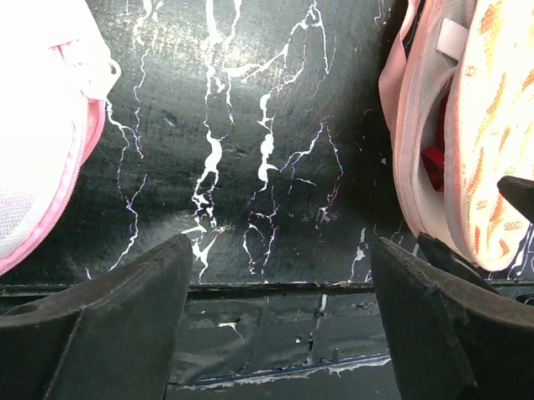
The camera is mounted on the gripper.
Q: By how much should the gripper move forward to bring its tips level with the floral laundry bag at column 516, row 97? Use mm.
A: 136 mm
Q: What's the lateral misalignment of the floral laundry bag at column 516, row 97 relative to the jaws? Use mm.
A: 165 mm to the right
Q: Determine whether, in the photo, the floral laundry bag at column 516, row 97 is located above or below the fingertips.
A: above
